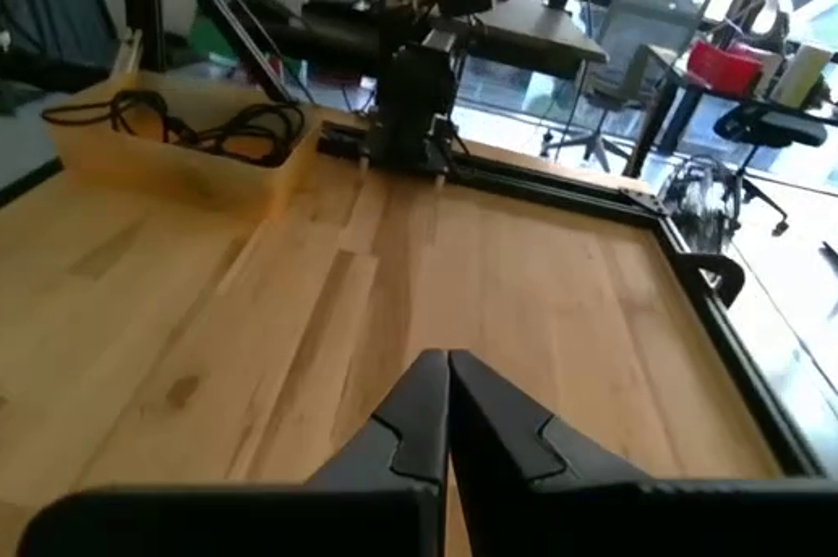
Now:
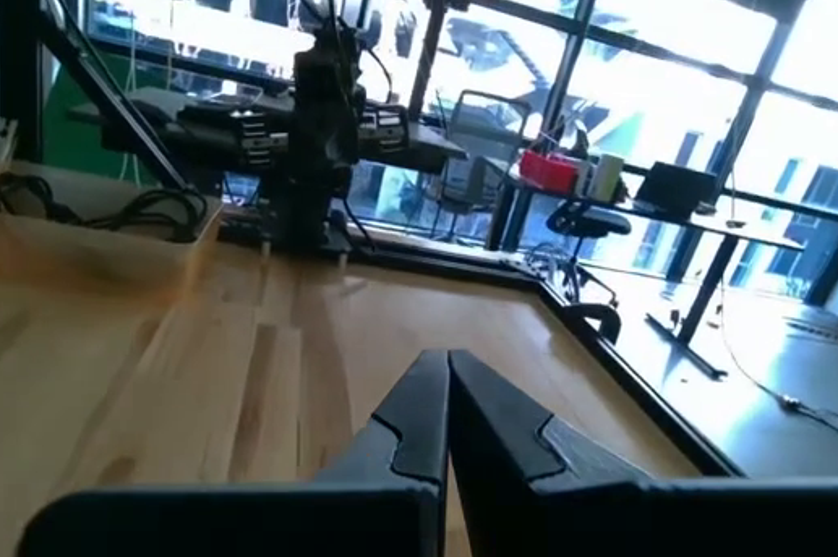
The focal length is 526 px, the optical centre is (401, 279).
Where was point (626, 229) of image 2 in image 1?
[818, 139]
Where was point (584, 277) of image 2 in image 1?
[750, 193]
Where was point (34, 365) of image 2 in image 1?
[135, 278]
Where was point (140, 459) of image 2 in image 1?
[203, 379]
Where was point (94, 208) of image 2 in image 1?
[205, 119]
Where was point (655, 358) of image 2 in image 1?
[821, 297]
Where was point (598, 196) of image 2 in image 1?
[784, 101]
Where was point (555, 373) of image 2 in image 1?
[645, 334]
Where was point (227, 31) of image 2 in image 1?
out of view
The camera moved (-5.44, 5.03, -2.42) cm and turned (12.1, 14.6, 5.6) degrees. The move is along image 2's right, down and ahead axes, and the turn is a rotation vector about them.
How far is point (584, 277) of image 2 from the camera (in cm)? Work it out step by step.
In image 1: (750, 193)
Lens distortion: small
With the camera's turn undone = (750, 193) rotated by (-12.1, -14.6, -5.6) degrees = (575, 286)
Disparity in x = 575 - 584 = -9 px, too small to triangulate
Depth ≈ 354.8 cm
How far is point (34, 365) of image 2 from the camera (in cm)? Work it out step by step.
In image 1: (135, 278)
Lens distortion: small
With the camera's turn undone = (135, 278) rotated by (-12.1, -14.6, -5.6) degrees = (-68, 442)
Disparity in x = -68 - 34 = -102 px
Pixels from centre = -68 - 401 = -469 px
Depth = (focal length * move right - pixels from centre * move ahead) / disparity = (526 * (-5.44) - (-469) * (-2.42)) / (-102) = (-2861.44 - 1134.98) / (-102) = -3996.42 / (-102) = 39.2 cm
